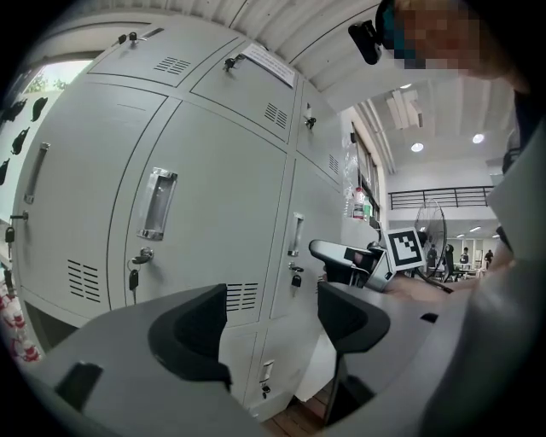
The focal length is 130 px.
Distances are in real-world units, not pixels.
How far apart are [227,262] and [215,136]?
0.770 ft

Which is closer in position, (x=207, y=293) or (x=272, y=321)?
(x=207, y=293)

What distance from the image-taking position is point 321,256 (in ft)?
0.667

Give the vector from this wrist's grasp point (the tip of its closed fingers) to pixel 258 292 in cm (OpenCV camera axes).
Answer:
(-3.8, 10.5, 14.8)

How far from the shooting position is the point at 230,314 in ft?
0.713

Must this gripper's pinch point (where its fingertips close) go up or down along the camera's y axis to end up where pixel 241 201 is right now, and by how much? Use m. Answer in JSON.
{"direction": "up", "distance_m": 0.087}

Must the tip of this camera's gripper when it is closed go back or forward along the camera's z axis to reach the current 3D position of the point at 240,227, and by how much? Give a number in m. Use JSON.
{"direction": "forward", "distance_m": 0.127}

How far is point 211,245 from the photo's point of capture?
0.205 metres

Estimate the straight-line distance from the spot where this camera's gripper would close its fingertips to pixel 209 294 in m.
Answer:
0.064

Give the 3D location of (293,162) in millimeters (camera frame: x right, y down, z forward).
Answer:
(57, -153, 326)

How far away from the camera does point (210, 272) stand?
20.2cm

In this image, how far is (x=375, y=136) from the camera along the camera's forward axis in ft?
10.538

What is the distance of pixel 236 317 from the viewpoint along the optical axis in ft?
0.736

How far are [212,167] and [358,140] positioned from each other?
4.731 meters

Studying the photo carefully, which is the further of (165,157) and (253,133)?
(253,133)

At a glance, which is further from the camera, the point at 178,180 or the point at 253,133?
the point at 253,133

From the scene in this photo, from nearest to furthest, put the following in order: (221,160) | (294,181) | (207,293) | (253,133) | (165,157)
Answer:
(207,293)
(165,157)
(221,160)
(253,133)
(294,181)

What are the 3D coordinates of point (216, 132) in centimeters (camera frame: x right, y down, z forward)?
(-10.7, -16.5, 20.6)

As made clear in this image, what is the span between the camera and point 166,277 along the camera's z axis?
15.9 centimetres

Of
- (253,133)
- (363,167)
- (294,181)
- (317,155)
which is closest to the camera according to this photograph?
(253,133)

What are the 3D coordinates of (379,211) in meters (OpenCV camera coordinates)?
(4.296, -0.338, 4.320)

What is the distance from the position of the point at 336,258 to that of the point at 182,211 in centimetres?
25.3

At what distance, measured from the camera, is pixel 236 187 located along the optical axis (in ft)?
0.765

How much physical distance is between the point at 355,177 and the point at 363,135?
422.7 cm

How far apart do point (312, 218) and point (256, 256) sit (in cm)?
20.7

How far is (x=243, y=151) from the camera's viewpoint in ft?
0.788

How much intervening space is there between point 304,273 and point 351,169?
578 millimetres
